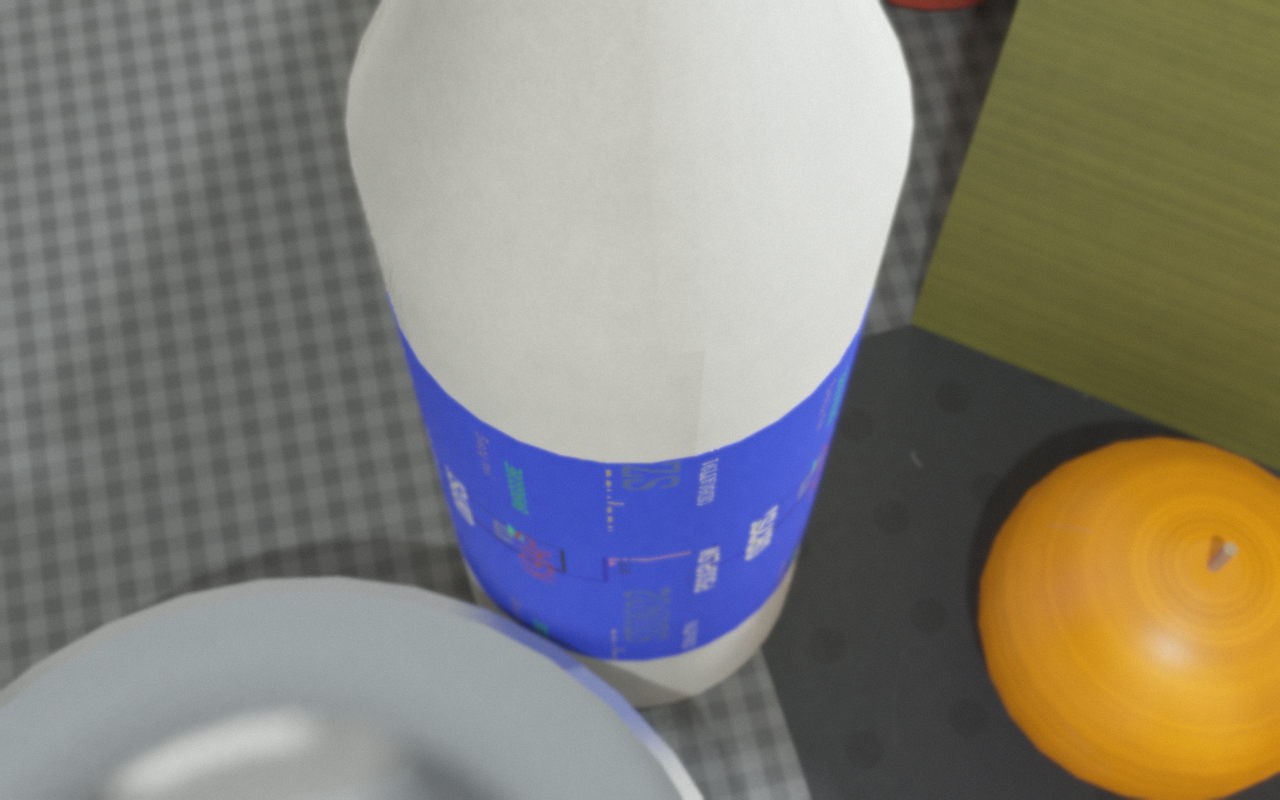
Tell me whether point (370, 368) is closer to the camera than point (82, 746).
No.
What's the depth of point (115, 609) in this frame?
Depth: 39.3 cm.
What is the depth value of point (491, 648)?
I'd estimate 34.2 cm.
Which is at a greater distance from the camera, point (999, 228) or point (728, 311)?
Point (999, 228) is further away.
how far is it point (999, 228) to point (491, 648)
It comes to 14.1 cm.
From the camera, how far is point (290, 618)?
Roughly 34.6 cm from the viewpoint.
